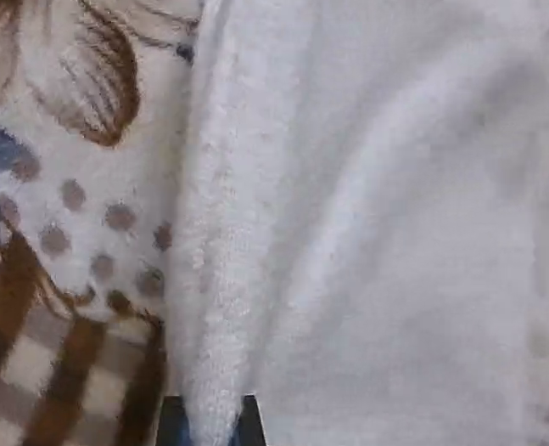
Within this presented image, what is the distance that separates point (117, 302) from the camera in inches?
6.56

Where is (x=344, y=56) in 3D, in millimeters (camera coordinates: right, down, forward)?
(30, -69, 207)

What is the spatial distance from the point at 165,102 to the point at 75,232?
61 mm

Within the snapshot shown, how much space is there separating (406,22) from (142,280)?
0.591 ft

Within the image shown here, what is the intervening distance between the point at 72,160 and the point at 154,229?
1.49 inches

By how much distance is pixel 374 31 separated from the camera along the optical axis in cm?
22.5

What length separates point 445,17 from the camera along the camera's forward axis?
267 mm

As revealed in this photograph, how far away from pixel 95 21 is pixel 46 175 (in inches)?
2.59

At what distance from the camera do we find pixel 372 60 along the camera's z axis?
0.712 ft

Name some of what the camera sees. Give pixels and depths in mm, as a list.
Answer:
- white garment [370,121]: 204 mm

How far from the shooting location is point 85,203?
0.17 meters

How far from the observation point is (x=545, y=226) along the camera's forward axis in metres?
0.36

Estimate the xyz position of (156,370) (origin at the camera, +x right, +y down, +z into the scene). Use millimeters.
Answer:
(-40, 50, 169)

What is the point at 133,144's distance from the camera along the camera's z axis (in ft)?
0.59

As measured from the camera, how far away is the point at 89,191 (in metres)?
0.17
